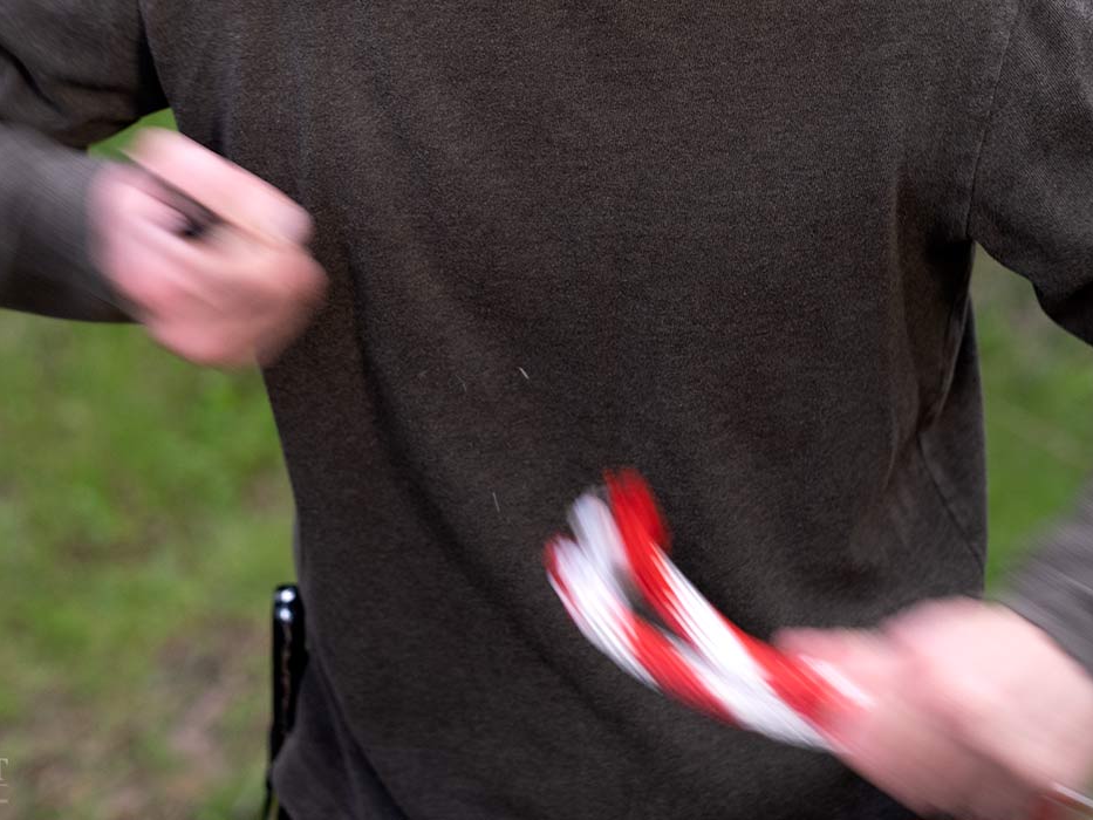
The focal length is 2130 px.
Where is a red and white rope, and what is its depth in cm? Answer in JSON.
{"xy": [687, 619], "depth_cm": 104.6}
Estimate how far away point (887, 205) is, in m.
1.06
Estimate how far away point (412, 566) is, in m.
1.21
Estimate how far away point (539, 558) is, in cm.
116.9
